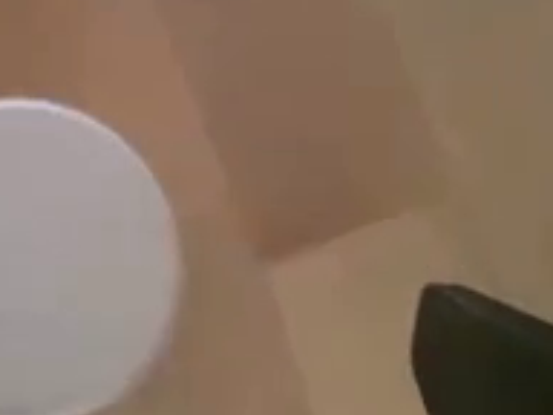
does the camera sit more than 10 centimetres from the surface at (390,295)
yes

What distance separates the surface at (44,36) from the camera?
Maybe 19.1 centimetres.

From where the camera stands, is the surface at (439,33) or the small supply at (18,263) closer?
The nearer one is the small supply at (18,263).

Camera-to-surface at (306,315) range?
It's 20.8 centimetres away.

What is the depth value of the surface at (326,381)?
Approximately 20.9 centimetres.

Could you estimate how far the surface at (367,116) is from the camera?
Close to 21.5 centimetres.

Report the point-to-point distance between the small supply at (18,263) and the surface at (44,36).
Around 7.8 centimetres.

